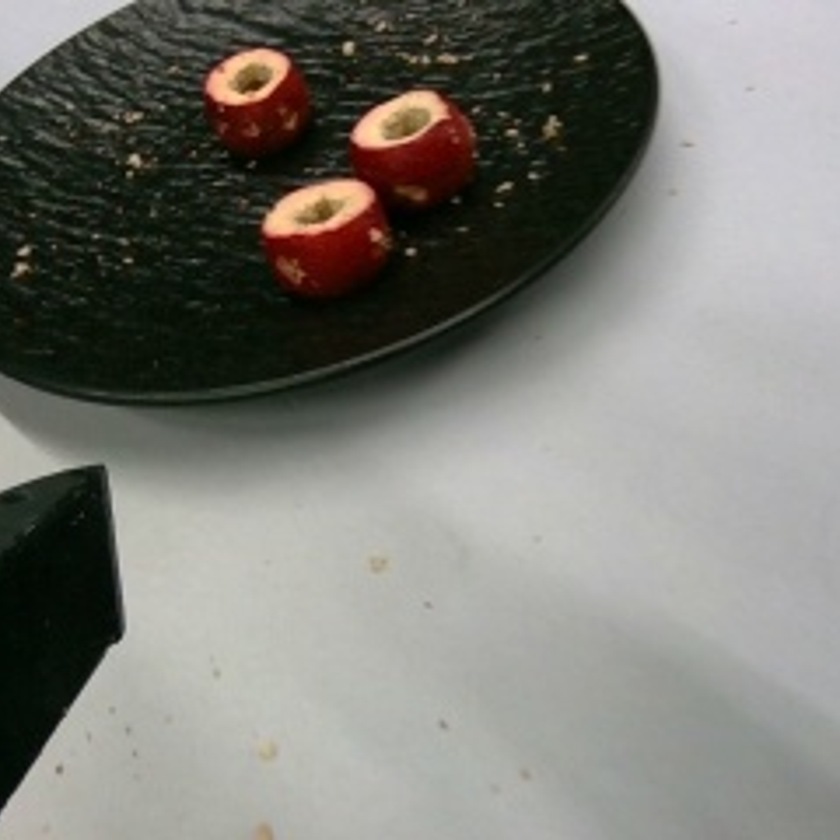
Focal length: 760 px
Question: Check whether the width of the cored red fruit at [257, 99] is under 0.6 inches.
(A) No (B) Yes
Answer: (A) No

Question: Depth to the cored red fruit at [257, 99], please.
(A) 2 inches (B) 4 inches (C) 8 inches
Answer: (C) 8 inches

Question: Please report the distance between the lens and the black textured plate.
(A) 15 inches (B) 8 inches (C) 2 inches (D) 4 inches
Answer: (B) 8 inches

Question: What distance is there between the black textured plate at [96, 281] and the cored red fruit at [257, 99]?
(A) 4 inches (B) 5 inches (C) 8 inches (D) 3 inches
Answer: (D) 3 inches

